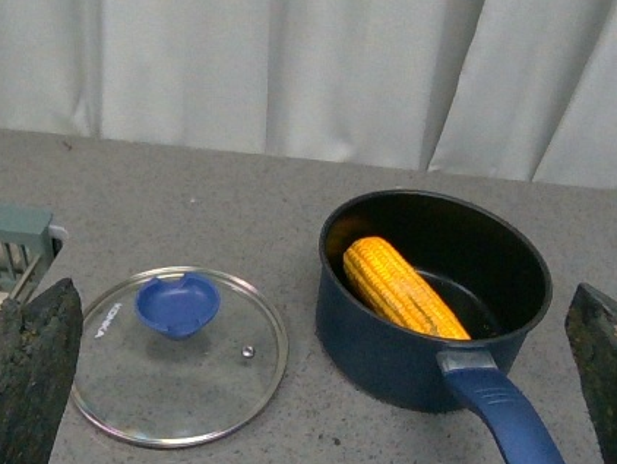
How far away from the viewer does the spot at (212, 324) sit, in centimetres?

About 48.0 cm.

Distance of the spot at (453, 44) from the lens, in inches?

About 24.8 in.

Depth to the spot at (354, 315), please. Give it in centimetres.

About 40.9 cm.

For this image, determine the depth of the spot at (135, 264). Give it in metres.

About 0.534 m.

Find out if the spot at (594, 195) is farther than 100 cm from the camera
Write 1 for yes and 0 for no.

0

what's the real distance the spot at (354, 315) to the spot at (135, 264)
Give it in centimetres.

About 23.0 cm.

